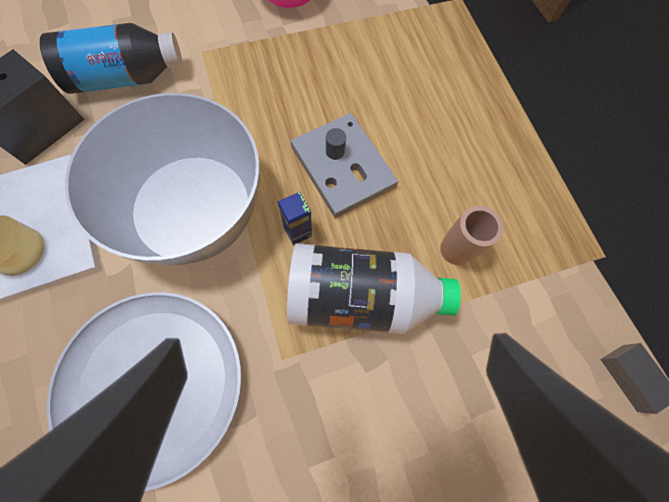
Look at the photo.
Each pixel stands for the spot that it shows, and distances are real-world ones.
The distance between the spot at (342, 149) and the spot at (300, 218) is 0.092 m.
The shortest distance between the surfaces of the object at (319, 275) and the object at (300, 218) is 0.013 m.
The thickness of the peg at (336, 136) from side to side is 0.019 m.
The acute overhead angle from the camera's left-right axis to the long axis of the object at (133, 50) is 12 degrees.
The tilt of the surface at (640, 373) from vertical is 90 degrees.
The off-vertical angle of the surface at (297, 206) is 90 degrees.
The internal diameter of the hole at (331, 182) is 0.011 m.
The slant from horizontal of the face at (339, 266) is 16 degrees.
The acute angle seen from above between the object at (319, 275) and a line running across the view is 5 degrees.
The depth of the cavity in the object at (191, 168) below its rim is 0.065 m.
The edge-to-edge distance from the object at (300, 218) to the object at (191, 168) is 0.017 m.
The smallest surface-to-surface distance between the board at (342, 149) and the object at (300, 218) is 0.027 m.
